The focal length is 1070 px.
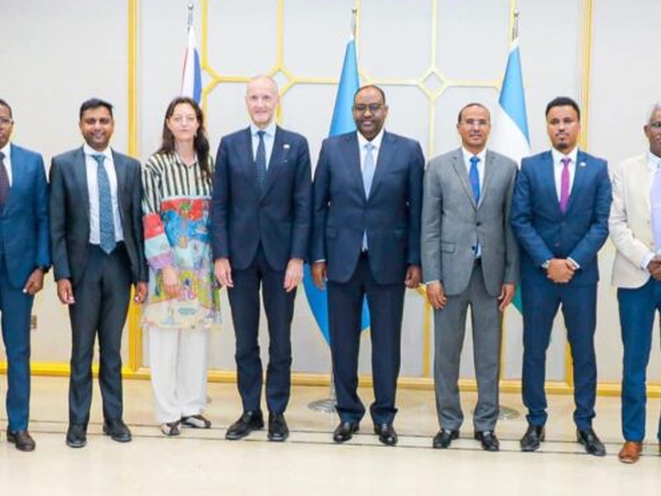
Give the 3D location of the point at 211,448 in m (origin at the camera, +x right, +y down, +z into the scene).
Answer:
(-0.55, 0.93, 4.97)

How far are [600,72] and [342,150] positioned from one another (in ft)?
7.23

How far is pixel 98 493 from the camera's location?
4184 millimetres

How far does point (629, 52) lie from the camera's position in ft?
21.1

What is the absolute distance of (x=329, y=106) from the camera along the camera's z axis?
21.7 ft

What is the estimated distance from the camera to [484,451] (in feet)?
16.3

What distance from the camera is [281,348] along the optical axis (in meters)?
5.18

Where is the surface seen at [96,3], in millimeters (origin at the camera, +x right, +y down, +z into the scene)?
(-1430, -1494, 6715)

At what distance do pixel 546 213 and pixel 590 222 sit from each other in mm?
204

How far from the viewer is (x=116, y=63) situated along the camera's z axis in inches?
264

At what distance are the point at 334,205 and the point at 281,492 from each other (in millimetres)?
1423

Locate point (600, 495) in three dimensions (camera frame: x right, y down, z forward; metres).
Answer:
(1.09, 1.00, 4.24)

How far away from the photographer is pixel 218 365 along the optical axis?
678 centimetres

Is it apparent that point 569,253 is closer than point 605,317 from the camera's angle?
Yes

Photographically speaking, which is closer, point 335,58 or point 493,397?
point 493,397

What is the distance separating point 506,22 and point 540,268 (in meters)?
2.19

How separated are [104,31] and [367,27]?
162 cm

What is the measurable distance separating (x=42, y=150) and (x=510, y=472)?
3718mm

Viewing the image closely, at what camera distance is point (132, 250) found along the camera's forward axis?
499cm

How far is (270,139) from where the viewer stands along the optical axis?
5.02 meters
